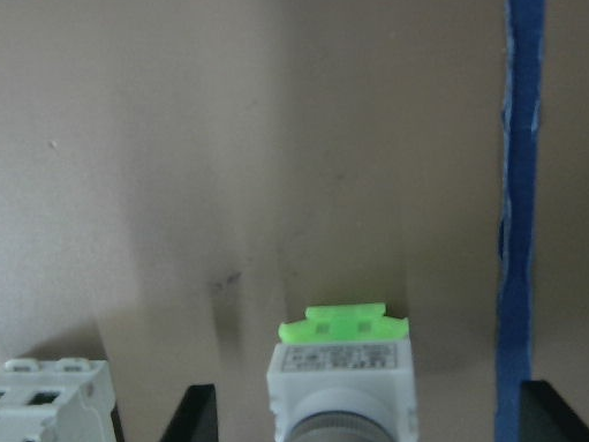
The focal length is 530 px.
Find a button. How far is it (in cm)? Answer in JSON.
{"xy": [344, 402], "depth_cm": 12.6}
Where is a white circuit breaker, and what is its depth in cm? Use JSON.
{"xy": [31, 419], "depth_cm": 14.7}
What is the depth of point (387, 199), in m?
0.15
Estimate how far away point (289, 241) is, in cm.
15.8
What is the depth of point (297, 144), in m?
0.15
